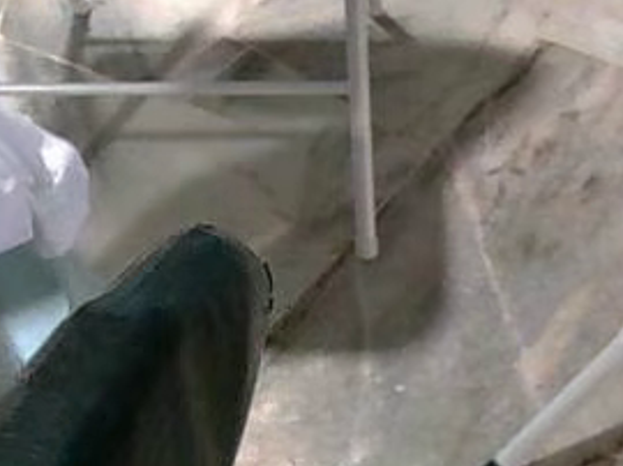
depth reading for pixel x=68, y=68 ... 49.0 in
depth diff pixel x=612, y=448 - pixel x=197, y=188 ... -9.4 in
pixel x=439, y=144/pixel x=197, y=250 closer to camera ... pixel x=197, y=250
